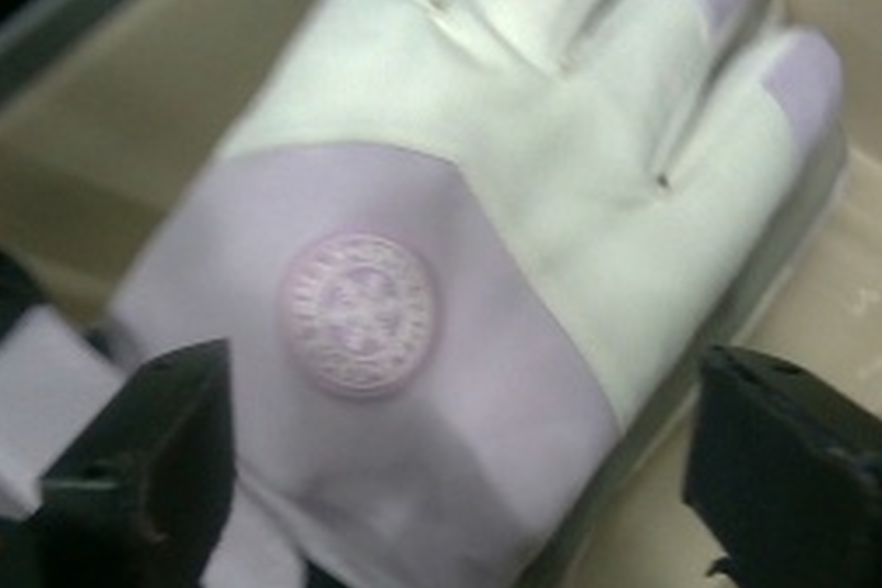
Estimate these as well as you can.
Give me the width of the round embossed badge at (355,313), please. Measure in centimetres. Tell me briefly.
Width-wise, the round embossed badge at (355,313) comes in at 2.7cm.
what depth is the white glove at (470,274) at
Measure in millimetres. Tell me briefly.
The z-distance from the camera to the white glove at (470,274) is 142mm.
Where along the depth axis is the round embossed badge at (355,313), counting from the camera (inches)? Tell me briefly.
The distance between the lens and the round embossed badge at (355,313) is 5.3in.
